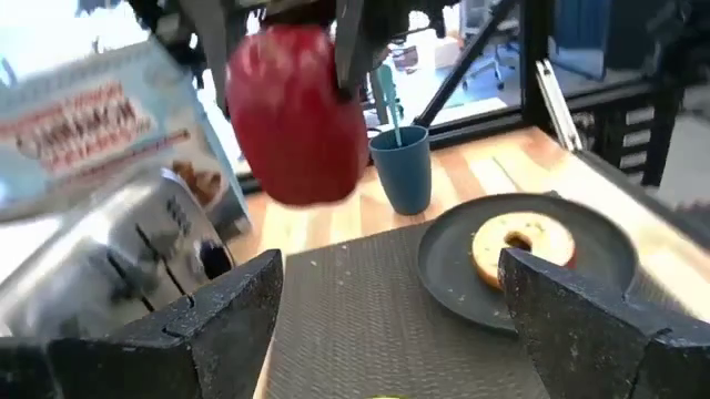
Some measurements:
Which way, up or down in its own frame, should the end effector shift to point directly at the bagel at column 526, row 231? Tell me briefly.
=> It's down.
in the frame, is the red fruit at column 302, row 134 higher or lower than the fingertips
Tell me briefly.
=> In the frame, the red fruit at column 302, row 134 appears higher than the fingertips.
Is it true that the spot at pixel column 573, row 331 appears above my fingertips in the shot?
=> No.
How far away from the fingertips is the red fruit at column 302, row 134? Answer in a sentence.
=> The distance separating the red fruit at column 302, row 134 from the fingertips is 7.7 centimeters.
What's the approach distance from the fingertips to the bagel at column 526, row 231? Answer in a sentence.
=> Counting only the direction the gripper points, the bagel at column 526, row 231 is ahead of the jaw tips by 24.0 centimeters.
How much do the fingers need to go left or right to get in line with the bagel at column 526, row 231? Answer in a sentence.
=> I need to move sideways to line up with the bagel at column 526, row 231, and the move is 16.1 centimeters right.
